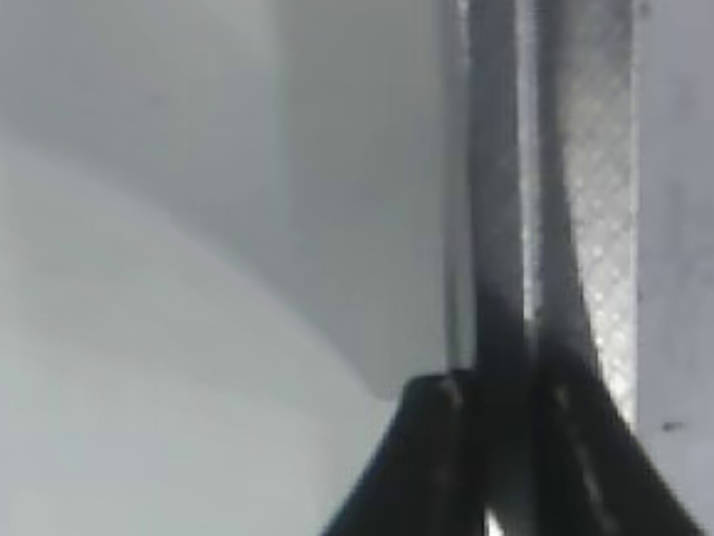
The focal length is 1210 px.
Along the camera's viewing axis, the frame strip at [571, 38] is 113mm out.
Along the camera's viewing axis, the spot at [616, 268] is 123mm out.
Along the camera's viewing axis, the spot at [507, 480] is 131mm out.
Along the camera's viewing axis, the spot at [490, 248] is 121mm out.
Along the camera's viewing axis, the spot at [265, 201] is 125mm out.
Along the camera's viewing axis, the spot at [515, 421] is 127mm out.
